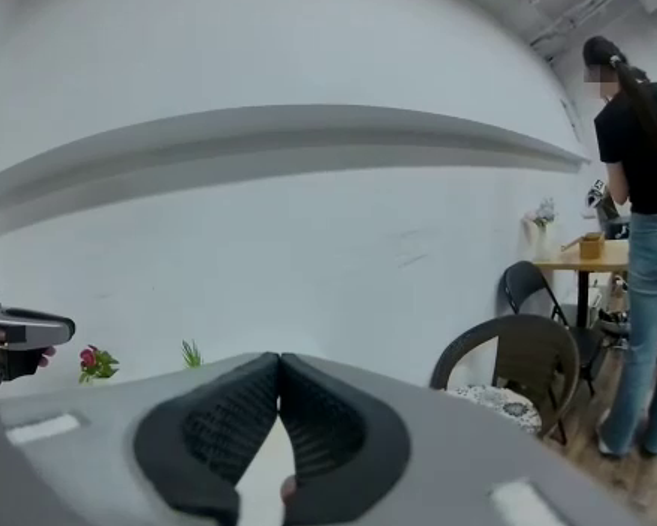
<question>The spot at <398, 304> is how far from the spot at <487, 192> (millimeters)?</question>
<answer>830</answer>
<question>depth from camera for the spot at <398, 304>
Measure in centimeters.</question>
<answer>86.8</answer>
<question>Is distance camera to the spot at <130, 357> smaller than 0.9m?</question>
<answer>yes</answer>
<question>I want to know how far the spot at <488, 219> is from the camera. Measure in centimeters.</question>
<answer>110.5</answer>
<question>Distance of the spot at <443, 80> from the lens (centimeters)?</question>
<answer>81.1</answer>
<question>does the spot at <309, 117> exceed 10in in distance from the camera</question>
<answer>yes</answer>
